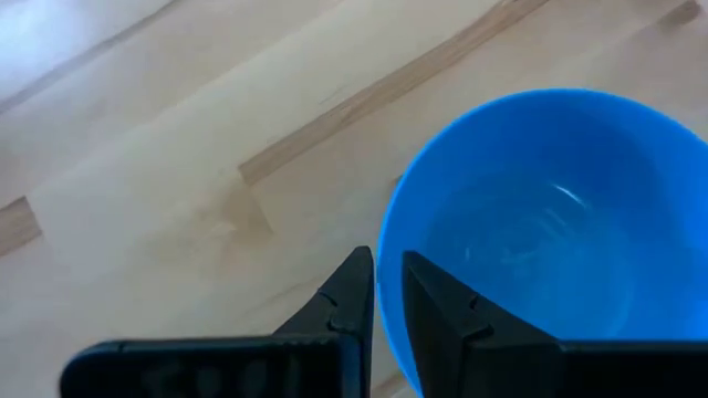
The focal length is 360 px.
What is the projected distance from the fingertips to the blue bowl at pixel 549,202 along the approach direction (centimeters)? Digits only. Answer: 4.8
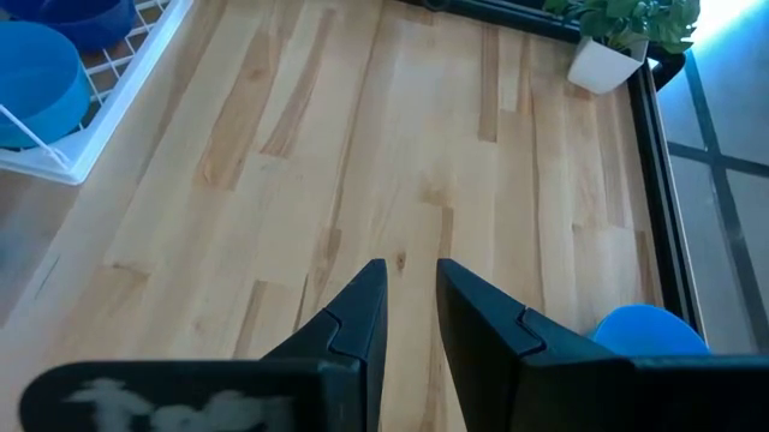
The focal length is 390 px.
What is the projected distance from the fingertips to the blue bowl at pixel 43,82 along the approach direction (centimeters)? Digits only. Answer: 26.0
